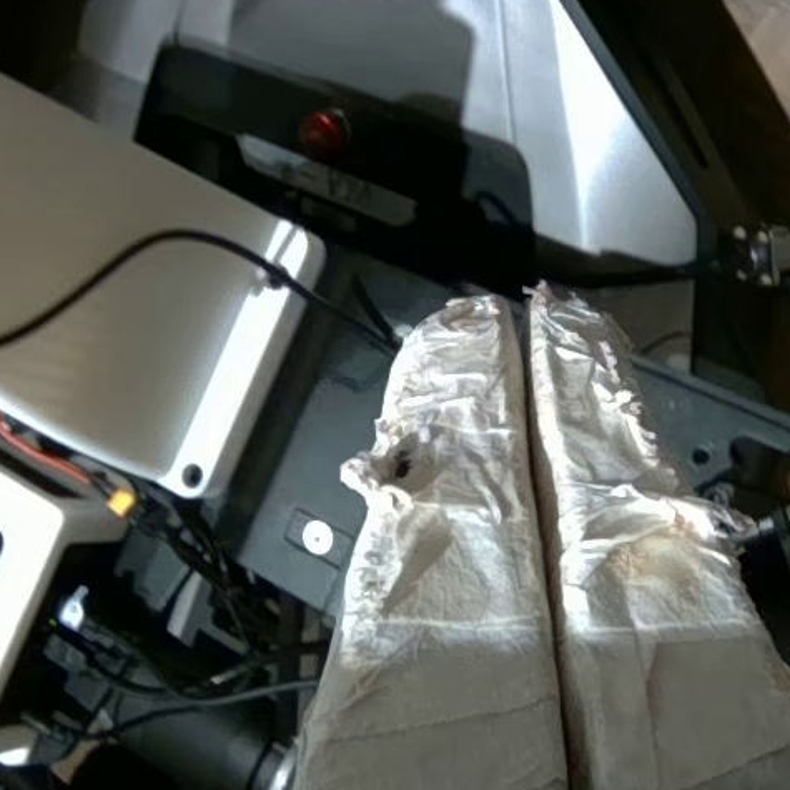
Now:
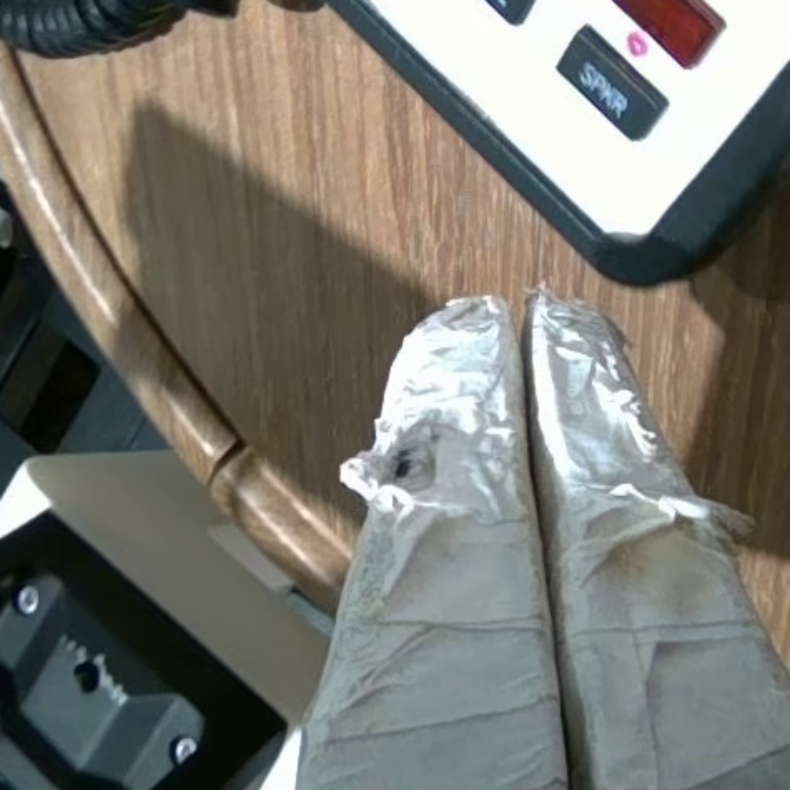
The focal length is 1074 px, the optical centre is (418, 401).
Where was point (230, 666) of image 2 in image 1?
out of view
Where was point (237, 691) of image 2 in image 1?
out of view
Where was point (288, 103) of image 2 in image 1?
out of view
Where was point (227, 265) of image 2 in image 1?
out of view
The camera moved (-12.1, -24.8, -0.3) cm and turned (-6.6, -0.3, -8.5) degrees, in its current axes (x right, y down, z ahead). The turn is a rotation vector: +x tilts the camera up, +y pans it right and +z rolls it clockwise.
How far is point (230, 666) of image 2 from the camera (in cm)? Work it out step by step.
Same point in image 1: out of view, so can't triangulate
Depth ~ 26.6 cm
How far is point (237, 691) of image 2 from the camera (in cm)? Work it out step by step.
Same point in image 1: out of view, so can't triangulate
Depth ~ 26.1 cm
